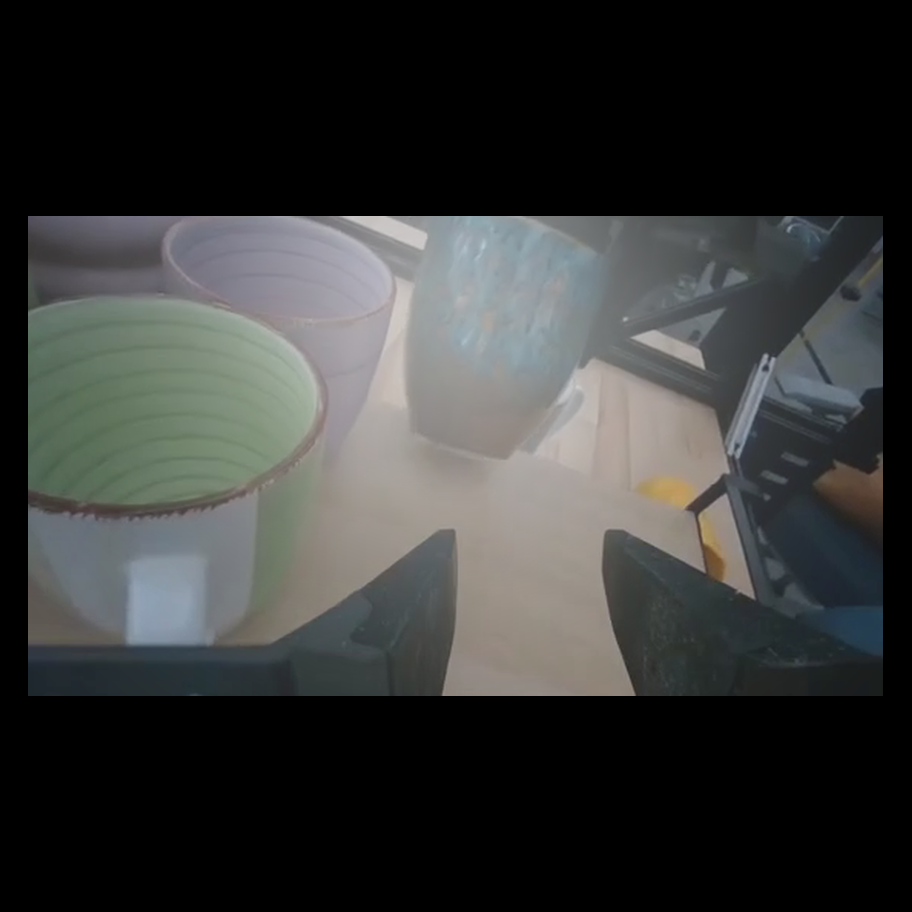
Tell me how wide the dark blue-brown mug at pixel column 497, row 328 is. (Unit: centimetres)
~8.6 cm
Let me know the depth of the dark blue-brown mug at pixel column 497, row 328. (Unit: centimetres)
~22.4 cm
